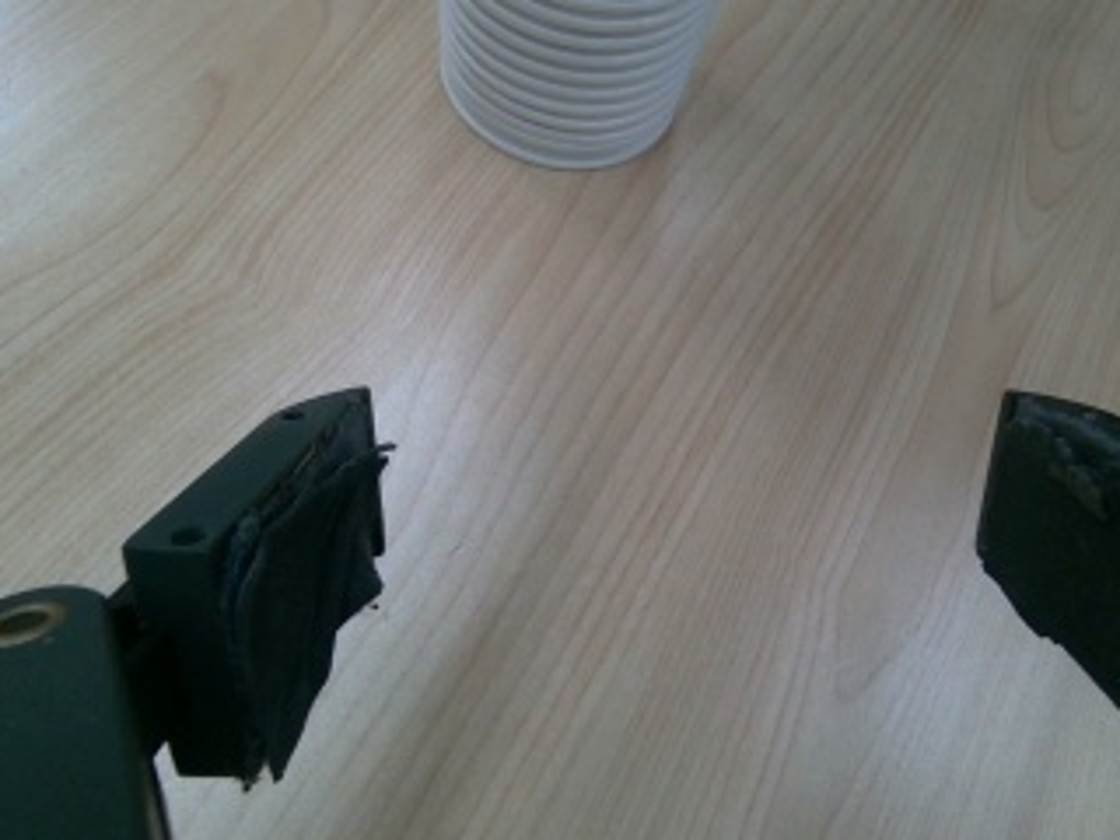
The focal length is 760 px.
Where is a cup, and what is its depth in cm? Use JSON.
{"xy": [565, 71], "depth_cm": 18.7}
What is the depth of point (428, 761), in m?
0.16
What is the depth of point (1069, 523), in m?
0.08
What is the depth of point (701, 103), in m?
0.24
